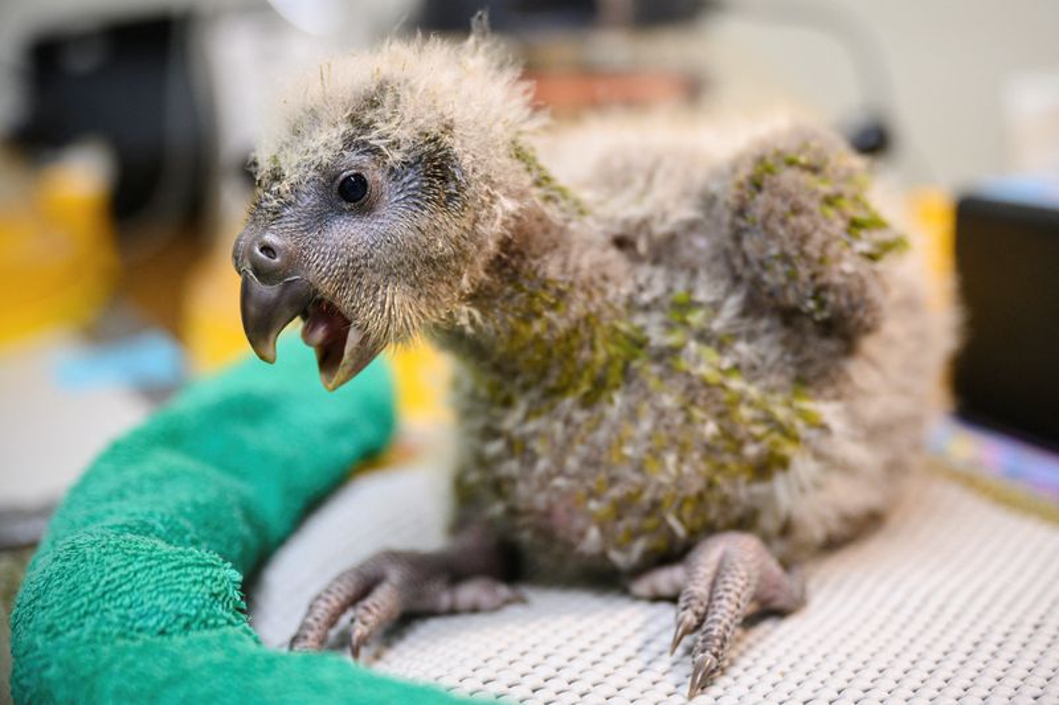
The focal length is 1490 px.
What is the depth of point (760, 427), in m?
0.539
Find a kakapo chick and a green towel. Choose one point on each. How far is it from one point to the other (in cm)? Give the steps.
Kakapo chick: at (600, 330), depth: about 54.1 cm
Green towel: at (195, 549), depth: about 50.2 cm
Difference across the image: about 15.7 cm
Depth difference = 54.1 - 50.2 = 3.9 cm
Distance = sqrt(difference across the image^2 + depth difference^2) = sqrt(15.7^2 + 3.9^2) = 16.2 cm
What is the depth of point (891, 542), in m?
0.603
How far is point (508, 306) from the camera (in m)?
0.527
